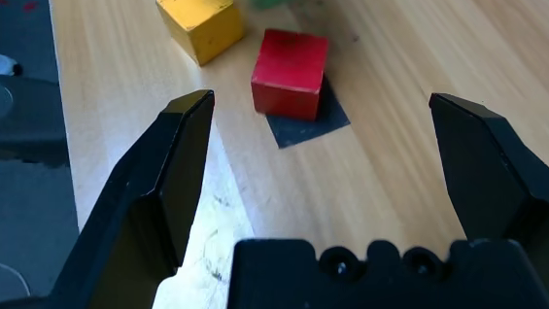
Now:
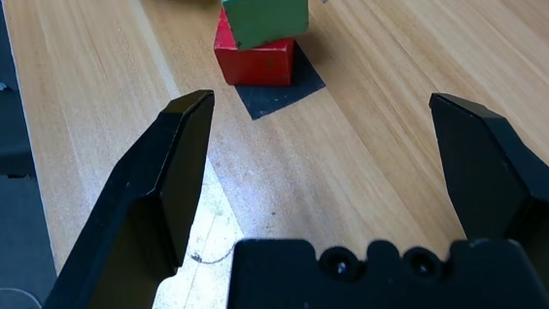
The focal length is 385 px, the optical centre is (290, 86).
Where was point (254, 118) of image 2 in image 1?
[280, 147]
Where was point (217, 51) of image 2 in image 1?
[253, 83]
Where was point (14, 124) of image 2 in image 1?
[39, 116]
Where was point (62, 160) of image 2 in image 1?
[97, 167]
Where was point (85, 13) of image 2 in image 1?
[127, 24]
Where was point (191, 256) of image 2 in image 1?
[212, 273]
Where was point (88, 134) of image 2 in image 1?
[123, 144]
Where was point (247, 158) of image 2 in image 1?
[271, 185]
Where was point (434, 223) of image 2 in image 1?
hidden
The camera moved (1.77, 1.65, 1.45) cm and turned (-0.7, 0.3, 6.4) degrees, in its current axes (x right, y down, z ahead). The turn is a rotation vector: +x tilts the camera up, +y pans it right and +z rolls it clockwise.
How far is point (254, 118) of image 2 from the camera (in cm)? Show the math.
Match in image 1: (280, 147)
Lens distortion: small
Corrected for the turn = (280, 147) rotated by (0.7, -0.3, -6.4) degrees = (285, 143)
Parallax in x = 285 - 254 = 31 px
Pixels from centre = 285 - 290 = -5 px
Depth = (focal length * move right - pixels from centre * move ahead) / parallax = (385 * 1.77 - (-5) * 1.45) / 31 = (681.45 - (-7.25)) / 31 = 688.7 / 31 = 22.2 cm
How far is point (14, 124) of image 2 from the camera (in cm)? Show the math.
Match in image 1: (39, 116)
Lens distortion: small
Corrected for the turn = (39, 116) rotated by (0.7, -0.3, -6.4) degrees = (41, 139)
Parallax in x = 41 - 14 = 27 px
Pixels from centre = 41 - 290 = -249 px
Depth = (focal length * move right - pixels from centre * move ahead) / parallax = (385 * 1.77 - (-249) * 1.45) / 27 = (681.45 - (-361.05)) / 27 = 1042.5 / 27 = 38.6 cm
